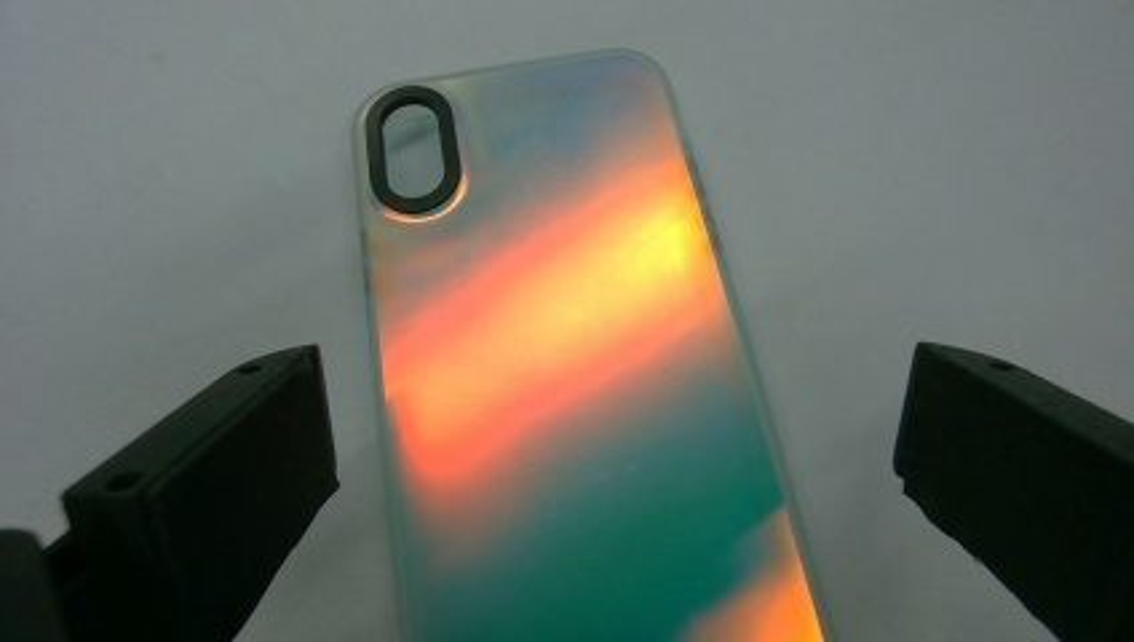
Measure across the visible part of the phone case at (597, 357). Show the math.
Real size: about 8.1 cm
Endpoints: (377, 380), (746, 342)
Apparent size = sqrt((746 - 377)^2 + (380 - 342)^2) = 371 px
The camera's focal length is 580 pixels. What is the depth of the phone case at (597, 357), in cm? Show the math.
Distance from the camera = focal length * real size / apparent size = 580 * 8.1 / 371 = 12.7 cm
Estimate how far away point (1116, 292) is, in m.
0.136
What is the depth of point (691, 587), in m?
0.112
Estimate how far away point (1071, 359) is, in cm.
13.1
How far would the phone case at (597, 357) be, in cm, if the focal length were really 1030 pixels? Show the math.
Distance from the camera = focal length * real size / apparent size = 1030 * 8.1 / 371 = 22.5 cm
